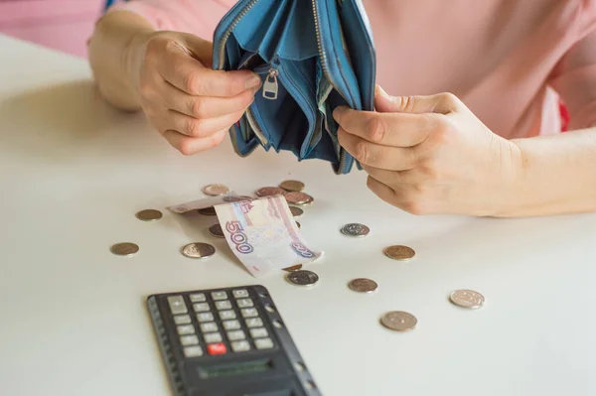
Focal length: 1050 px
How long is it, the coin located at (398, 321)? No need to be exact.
Somewhere around 2 centimetres.
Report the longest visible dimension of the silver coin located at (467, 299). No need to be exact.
Roughly 2 centimetres at its longest.
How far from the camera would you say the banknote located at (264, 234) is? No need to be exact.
70 centimetres.
